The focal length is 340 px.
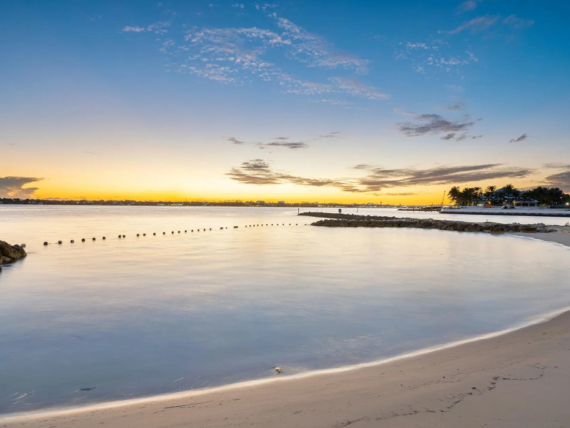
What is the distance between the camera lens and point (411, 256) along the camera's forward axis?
60.4 ft

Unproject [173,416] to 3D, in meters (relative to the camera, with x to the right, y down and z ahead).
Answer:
(-1.13, 2.06, 3.49)

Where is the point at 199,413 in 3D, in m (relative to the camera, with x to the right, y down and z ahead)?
(-0.88, 2.05, 3.54)

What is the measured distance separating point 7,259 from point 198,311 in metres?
13.2

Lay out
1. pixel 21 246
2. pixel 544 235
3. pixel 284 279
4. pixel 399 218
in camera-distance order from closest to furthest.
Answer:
1. pixel 284 279
2. pixel 21 246
3. pixel 544 235
4. pixel 399 218

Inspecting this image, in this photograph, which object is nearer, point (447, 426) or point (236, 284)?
point (447, 426)

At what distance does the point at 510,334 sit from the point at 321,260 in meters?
11.0

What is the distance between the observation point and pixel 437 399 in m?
3.62

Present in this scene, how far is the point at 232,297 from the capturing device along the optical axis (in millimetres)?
9626

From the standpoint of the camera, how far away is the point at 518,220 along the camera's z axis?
59.7 meters

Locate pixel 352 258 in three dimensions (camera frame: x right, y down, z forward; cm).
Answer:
(348, 232, 1782)

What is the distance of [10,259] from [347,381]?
1810 centimetres

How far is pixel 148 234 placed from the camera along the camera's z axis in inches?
1265

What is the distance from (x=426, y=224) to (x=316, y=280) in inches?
1363

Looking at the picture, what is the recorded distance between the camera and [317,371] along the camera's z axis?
476 cm

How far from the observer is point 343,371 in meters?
4.73

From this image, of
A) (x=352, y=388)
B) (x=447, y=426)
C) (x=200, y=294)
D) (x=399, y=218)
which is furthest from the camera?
(x=399, y=218)

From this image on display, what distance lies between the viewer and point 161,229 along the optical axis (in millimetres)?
38746

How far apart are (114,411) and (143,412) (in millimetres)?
367

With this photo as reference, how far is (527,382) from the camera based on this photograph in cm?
397

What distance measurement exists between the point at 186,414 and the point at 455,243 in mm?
24799

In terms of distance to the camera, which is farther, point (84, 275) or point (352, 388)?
point (84, 275)

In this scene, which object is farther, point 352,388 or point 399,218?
point 399,218
